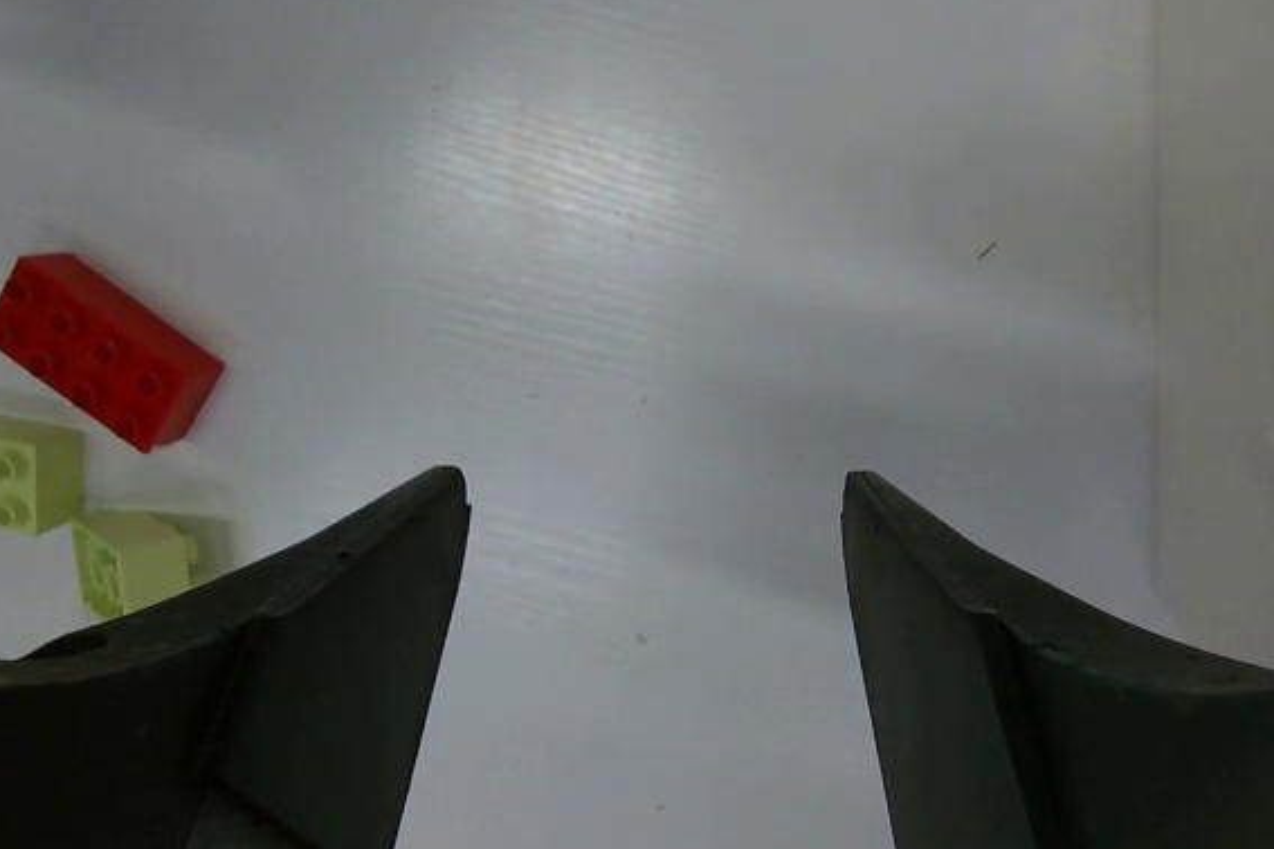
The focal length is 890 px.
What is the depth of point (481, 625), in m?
0.290
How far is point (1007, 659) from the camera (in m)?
0.075
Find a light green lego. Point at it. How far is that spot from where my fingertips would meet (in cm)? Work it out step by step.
Where the fingertips would meet: at (650, 488), depth ≈ 14.9 cm
Light green lego: at (14, 470), depth ≈ 27.4 cm
Forward = object depth − fingertip depth = 27.4 − 14.9 = 12.5 cm
Right of the fingertips ≈ -20.5 cm
Down from the fingertips ≈ 1.1 cm
Total distance = √(forward² + right² + down²) = √(12.5² + (-20.5)² + 1.1²) = 24.0 cm
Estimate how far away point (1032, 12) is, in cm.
23.5
